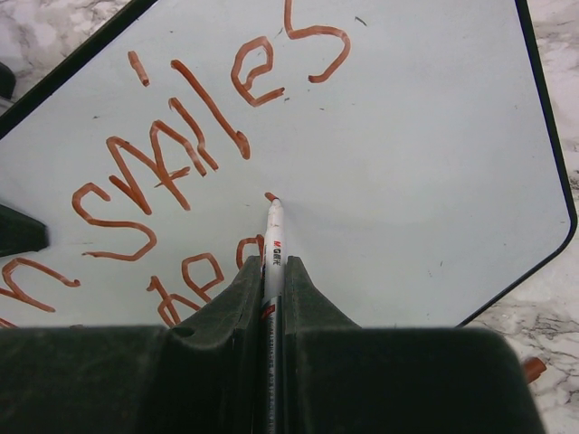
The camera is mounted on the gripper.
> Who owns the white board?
The photo can't tell me who owns the board.
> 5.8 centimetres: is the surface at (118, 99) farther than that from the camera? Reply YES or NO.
YES.
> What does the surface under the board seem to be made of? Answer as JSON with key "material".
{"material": "marble or marble-look material"}
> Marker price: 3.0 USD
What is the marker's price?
The marker's price is 3.0 USD.
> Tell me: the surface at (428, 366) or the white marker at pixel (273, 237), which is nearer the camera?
The surface at (428, 366).
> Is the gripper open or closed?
Closed on an object
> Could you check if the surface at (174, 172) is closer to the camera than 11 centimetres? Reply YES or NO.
NO.
